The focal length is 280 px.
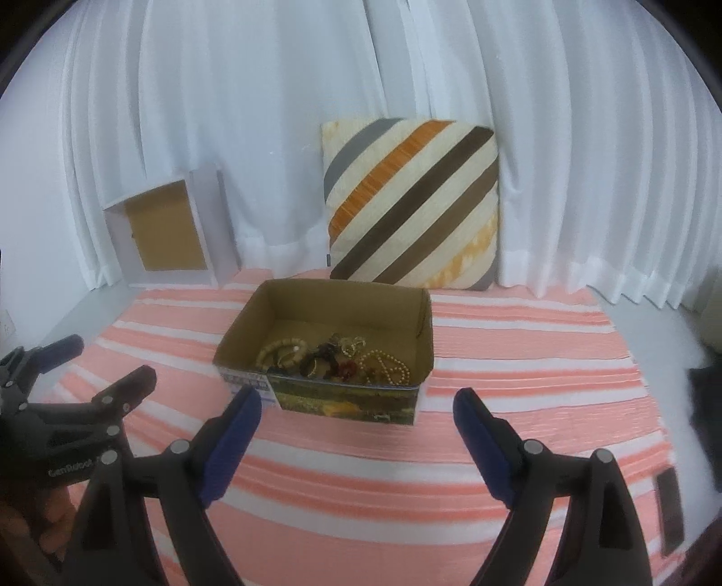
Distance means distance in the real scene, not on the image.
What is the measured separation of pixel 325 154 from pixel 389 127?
0.15 meters

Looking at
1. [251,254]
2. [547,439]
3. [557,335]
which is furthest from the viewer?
[251,254]

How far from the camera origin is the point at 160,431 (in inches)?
12.84

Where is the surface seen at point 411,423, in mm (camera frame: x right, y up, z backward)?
(75, -148, -341)

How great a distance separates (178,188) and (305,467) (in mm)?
754

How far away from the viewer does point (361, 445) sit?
0.33m

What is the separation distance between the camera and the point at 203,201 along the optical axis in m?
0.55

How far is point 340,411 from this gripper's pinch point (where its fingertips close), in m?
0.24

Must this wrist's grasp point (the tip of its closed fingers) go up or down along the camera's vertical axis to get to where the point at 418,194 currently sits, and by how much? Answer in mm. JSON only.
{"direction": "up", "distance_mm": 273}

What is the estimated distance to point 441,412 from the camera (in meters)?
0.36

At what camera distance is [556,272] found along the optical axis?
1.843ft

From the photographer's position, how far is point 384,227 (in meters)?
0.55

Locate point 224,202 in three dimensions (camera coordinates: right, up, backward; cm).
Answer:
(-34.5, 28.6, -63.0)

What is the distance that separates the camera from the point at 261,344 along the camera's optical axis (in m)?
0.48

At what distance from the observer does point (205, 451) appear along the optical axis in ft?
0.23

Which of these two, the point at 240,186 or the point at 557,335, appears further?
the point at 240,186

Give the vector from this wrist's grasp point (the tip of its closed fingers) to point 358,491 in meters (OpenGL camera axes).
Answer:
(0.003, -0.173, -0.144)

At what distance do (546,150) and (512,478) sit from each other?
0.62 meters

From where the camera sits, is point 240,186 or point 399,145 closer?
point 399,145

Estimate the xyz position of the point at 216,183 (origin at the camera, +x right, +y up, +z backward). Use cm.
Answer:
(-35.1, 32.3, -58.2)

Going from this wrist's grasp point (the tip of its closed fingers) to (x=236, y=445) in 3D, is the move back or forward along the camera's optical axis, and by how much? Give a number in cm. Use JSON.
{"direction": "back", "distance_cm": 4.1}

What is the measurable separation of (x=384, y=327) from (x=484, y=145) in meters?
0.45

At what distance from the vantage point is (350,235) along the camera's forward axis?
0.58 meters

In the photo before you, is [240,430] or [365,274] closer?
[240,430]

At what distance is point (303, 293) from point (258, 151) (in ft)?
1.20

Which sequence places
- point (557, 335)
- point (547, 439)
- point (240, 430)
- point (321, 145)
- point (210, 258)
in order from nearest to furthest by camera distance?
point (240, 430) < point (547, 439) < point (557, 335) < point (321, 145) < point (210, 258)

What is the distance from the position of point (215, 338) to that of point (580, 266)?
88.2cm
